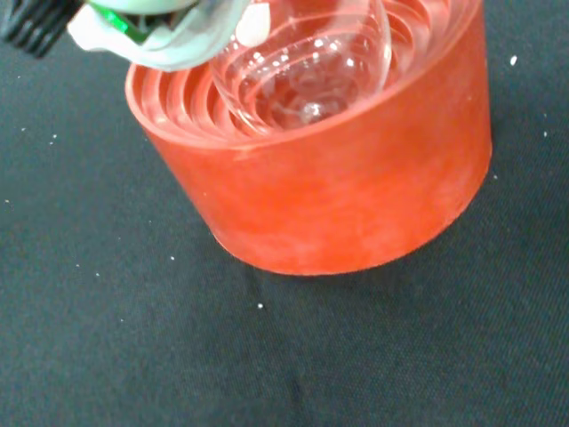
Tell me the distance between the camera and pixel (482, 263). I need it in meters. Tell me briefly.
The depth of pixel (482, 263) is 0.138 m.
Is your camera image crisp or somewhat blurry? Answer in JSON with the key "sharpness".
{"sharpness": "somewhat blurry"}
Between the stand near (338, 196) and pixel (37, 376), what's the distance (meters)? Tell me briefly.
Straight-line distance, the stand near (338, 196) to pixel (37, 376): 0.103 m.
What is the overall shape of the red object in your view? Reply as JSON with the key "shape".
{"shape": "round, tapering toward the bottom, with a hollow top"}
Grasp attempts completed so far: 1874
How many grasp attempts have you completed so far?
1874 grasp attempts
What is the range offset of pixel (342, 284) behind the stand near (338, 196) (meters)? Use a full sentence.
How much farther pixel (342, 284) is than the stand near (338, 196) from the camera: 0.022 m.
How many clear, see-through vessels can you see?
Just one
